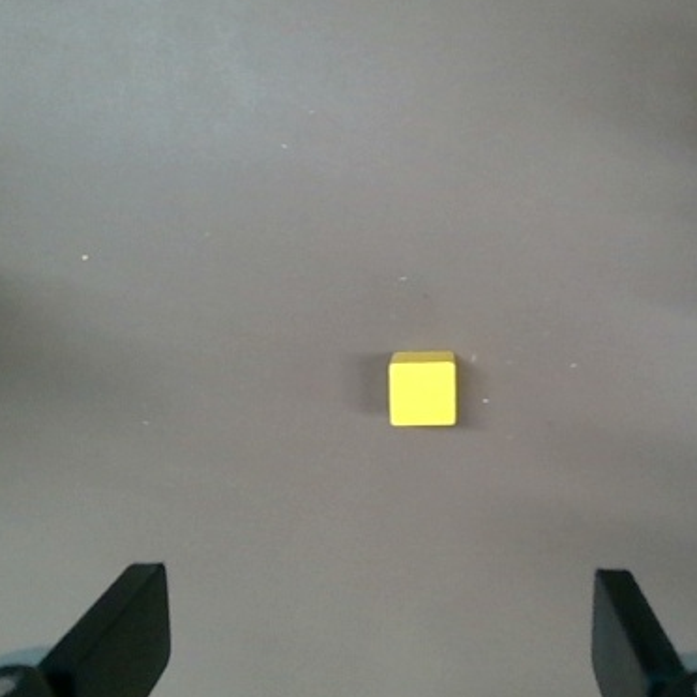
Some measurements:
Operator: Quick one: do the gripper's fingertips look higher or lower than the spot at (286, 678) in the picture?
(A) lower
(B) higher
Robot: B
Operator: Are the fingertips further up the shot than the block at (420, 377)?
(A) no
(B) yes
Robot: A
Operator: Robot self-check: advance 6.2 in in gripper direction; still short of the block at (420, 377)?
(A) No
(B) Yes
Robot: B
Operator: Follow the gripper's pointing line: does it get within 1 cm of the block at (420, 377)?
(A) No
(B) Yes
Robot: A
